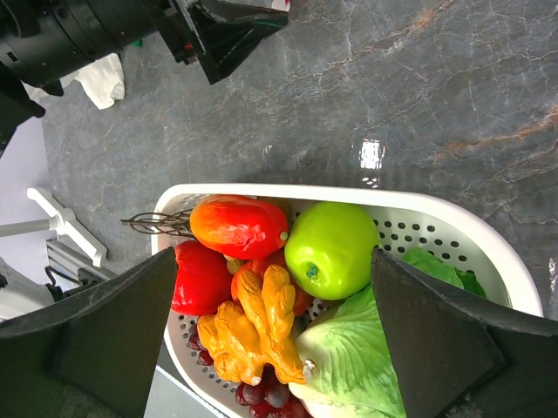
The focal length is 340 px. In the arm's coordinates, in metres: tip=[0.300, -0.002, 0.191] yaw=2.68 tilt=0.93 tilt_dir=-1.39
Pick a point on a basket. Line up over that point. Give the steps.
Basket: at (453, 213)
Where the gripper would land: (403, 206)
Error right in the picture ≈ 0.053 m
Error up in the picture ≈ 0.011 m (measured parallel to the ground, though from here the point appears below the landing spot)
Picture right, in the arm's axes = (cos(yaw), sin(yaw)) = (cos(2.68), sin(2.68)) = (-0.895, 0.445)
Picture up, in the arm's axes = (-sin(yaw), cos(yaw)) = (-0.445, -0.895)
Move = error right · picture right + error up · picture up = 0.053 · (-0.895, 0.445) + 0.011 · (-0.445, -0.895) = (-0.052, 0.014) m
New position = tip + move = (0.300, -0.002) + (-0.052, 0.014) = (0.248, 0.012) m
Distance to move = √((-0.052)² + 0.014²) = 0.054 m
Already lined up (within 0.02 m)? 0.054 ≥ 0.02, so no
